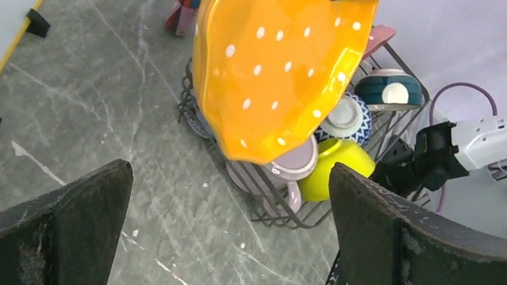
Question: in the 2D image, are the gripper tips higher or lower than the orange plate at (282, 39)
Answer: lower

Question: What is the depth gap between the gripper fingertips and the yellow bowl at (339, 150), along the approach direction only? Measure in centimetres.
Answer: 19.9 centimetres

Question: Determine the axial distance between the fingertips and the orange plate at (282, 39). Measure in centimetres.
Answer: 12.6 centimetres

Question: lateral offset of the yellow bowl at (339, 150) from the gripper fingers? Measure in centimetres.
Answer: right 13.2 centimetres

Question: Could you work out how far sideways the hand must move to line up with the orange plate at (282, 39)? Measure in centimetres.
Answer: right 3.2 centimetres

